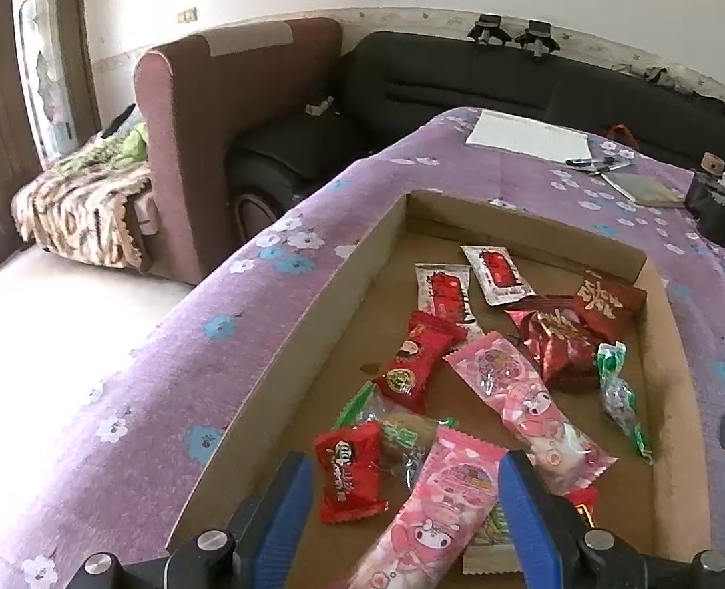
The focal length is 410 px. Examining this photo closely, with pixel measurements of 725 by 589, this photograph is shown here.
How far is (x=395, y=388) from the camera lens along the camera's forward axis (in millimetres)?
197

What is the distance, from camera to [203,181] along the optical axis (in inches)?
50.37

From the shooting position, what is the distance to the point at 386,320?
0.255 m

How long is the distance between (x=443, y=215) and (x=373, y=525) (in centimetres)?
24.0

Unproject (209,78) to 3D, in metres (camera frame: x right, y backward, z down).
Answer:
(-0.483, -1.093, -0.680)

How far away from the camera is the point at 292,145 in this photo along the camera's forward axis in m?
1.292

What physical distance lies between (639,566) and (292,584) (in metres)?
0.134

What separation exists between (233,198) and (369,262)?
1.256 m

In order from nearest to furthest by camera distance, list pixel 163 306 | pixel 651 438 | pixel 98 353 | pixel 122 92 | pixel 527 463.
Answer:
pixel 527 463 < pixel 651 438 < pixel 98 353 < pixel 163 306 < pixel 122 92

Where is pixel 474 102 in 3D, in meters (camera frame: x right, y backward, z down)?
(0.394, -1.379, -0.727)

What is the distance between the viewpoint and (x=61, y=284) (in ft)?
5.295

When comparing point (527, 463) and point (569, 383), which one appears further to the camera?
point (569, 383)

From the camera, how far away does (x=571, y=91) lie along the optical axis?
4.036 ft

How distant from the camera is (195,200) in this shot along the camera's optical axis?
1281mm

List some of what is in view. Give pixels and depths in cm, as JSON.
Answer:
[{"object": "cardboard tray", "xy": [669, 356], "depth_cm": 19.5}]

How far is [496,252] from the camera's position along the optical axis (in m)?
0.296

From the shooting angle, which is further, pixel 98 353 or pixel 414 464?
pixel 98 353

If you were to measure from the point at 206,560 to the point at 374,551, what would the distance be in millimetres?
88
